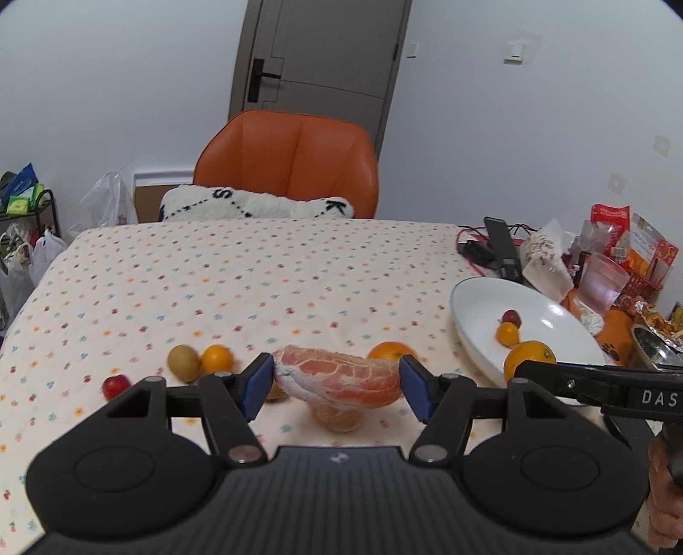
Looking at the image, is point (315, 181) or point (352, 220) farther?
point (315, 181)

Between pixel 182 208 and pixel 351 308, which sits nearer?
pixel 351 308

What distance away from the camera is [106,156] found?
118.6cm

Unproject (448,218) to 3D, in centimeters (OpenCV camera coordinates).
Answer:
(47.3, -29.2, 130.6)

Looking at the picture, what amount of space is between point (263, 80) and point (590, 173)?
4.773 ft

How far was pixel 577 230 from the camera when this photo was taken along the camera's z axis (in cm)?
76.1

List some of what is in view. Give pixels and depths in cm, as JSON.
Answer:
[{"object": "dotted tablecloth", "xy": [256, 278], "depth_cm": 34.4}, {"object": "white plate", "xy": [478, 308], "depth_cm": 33.6}]

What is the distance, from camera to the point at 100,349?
0.209 metres

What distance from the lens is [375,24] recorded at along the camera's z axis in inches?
50.94

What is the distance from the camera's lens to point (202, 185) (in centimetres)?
71.4

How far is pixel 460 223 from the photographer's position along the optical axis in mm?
1241

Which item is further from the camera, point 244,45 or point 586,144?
point 244,45

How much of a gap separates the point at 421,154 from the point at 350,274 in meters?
1.269

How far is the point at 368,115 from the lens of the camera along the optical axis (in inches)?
63.26

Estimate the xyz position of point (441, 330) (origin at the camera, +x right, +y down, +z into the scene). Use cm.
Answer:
(10.7, 4.7, 32.0)

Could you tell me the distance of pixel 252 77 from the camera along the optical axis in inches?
50.27

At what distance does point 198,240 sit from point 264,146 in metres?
0.471

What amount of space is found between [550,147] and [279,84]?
1.261m
